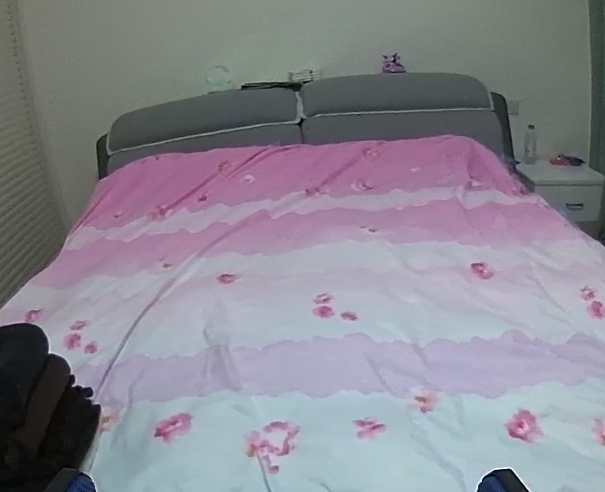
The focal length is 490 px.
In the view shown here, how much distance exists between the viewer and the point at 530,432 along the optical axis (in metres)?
0.673

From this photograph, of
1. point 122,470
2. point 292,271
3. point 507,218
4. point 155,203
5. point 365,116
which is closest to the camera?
point 122,470

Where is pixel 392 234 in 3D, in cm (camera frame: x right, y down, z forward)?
(23.6, -3.3, 127.2)

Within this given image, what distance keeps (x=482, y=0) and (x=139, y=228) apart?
6.422ft

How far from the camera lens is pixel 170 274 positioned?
119.8 cm

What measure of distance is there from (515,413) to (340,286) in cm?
47.1

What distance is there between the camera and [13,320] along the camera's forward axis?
1117 millimetres

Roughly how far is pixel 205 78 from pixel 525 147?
1682 millimetres

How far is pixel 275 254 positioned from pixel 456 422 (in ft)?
2.159

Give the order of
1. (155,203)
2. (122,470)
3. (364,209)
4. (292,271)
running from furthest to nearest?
(155,203)
(364,209)
(292,271)
(122,470)

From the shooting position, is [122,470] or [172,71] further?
[172,71]

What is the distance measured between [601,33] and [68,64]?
2692 mm

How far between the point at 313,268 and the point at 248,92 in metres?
1.334

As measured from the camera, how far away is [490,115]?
6.979 ft

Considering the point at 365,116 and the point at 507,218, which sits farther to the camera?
the point at 365,116

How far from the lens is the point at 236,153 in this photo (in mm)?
1863

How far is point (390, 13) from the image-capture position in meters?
2.203

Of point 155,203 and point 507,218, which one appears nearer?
point 507,218

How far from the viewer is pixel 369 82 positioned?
219.5 centimetres

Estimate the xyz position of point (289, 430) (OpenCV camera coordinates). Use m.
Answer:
(-0.020, 0.283, 0.718)

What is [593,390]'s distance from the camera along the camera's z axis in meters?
0.711

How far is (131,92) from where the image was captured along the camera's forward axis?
7.646ft

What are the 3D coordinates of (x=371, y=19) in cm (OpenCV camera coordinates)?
(33.9, -112.8, 222.3)
